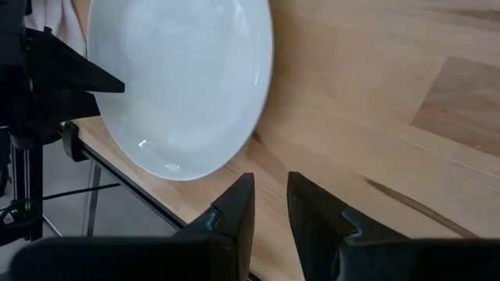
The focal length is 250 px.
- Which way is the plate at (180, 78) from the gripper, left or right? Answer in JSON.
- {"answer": "left"}
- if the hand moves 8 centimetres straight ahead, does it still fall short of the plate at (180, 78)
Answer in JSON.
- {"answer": true}
